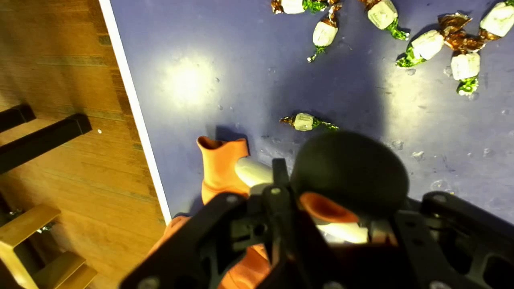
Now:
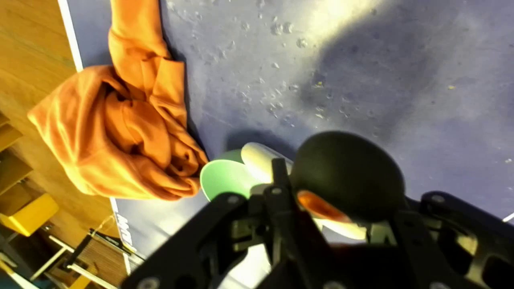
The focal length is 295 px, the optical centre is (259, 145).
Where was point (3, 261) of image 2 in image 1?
out of view
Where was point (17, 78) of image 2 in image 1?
[91, 219]
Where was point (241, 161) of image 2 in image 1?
out of view
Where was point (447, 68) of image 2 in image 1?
out of view
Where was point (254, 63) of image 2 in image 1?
hidden
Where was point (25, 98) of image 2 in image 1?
[99, 236]
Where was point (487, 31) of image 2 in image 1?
out of view
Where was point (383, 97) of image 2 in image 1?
out of view
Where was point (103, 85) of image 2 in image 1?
hidden
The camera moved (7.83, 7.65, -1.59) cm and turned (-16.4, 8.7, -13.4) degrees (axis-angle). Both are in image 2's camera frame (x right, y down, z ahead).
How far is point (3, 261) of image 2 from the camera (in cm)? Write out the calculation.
In image 1: out of view, so can't triangulate
Depth: about 401.2 cm
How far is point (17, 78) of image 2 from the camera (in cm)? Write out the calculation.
In image 1: (91, 219)
Lens distortion: small
Without the rotation = (91, 219) rotated by (16.4, -8.7, 13.4) degrees = (24, 87)
Parallax in y = 87 - 78 = 9 px, too small to triangulate
Depth: about 241.4 cm
